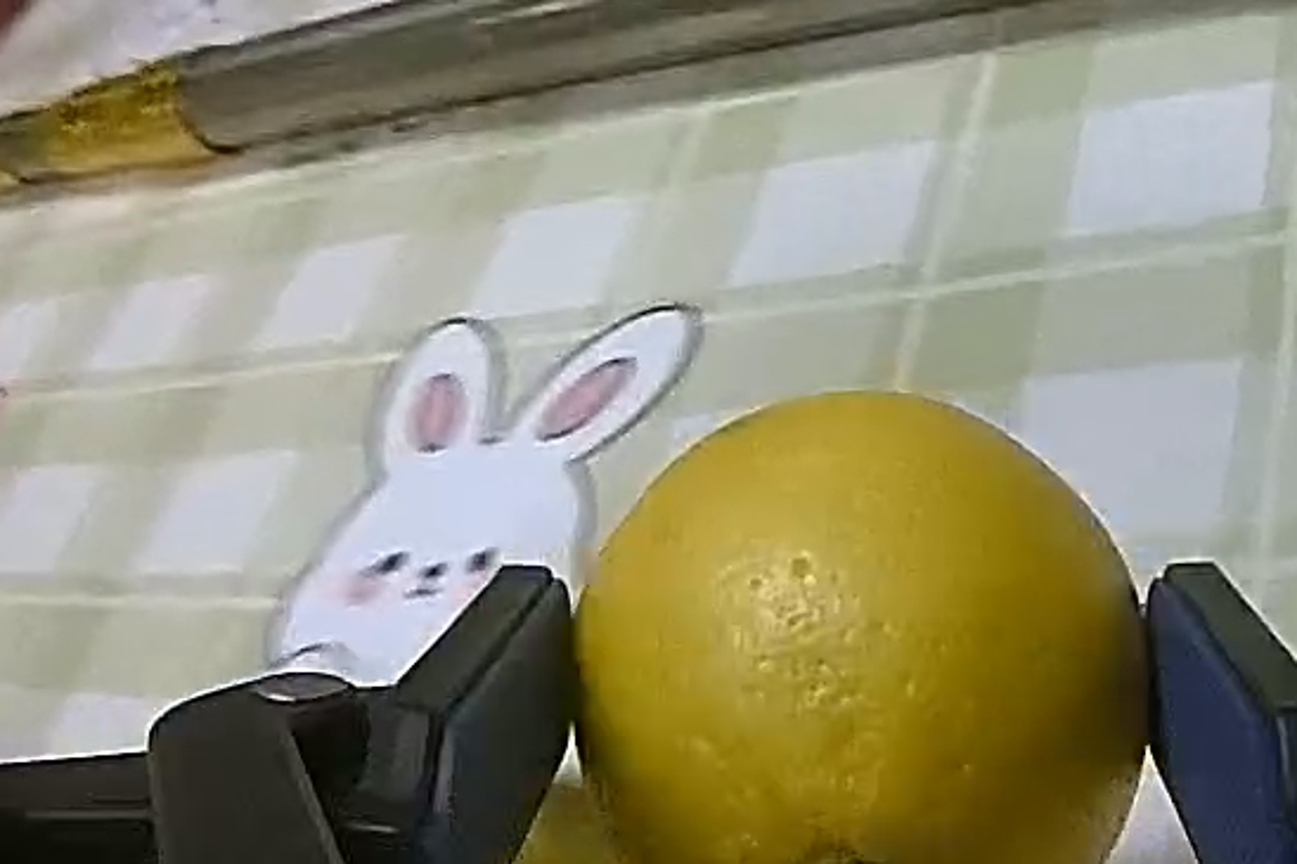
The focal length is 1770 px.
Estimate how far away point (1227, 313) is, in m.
0.277
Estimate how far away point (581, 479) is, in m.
0.316
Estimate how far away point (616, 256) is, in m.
0.362
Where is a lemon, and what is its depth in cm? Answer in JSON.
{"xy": [853, 637], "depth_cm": 11.7}
